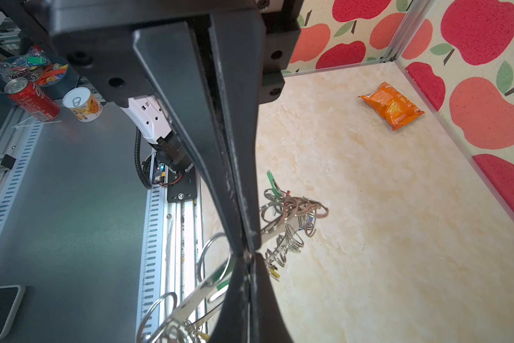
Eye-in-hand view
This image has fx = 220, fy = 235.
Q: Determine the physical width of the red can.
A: 6.8 cm
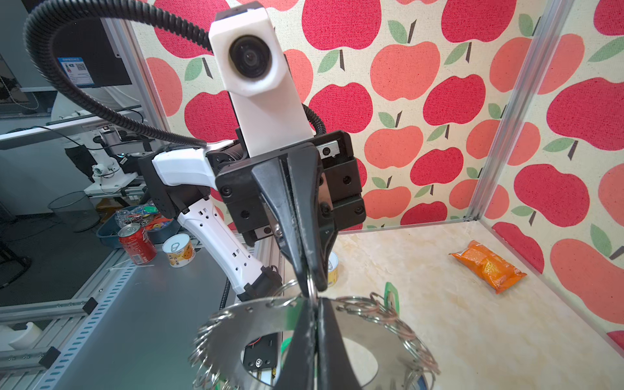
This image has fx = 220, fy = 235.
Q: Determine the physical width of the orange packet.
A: 8.1 cm
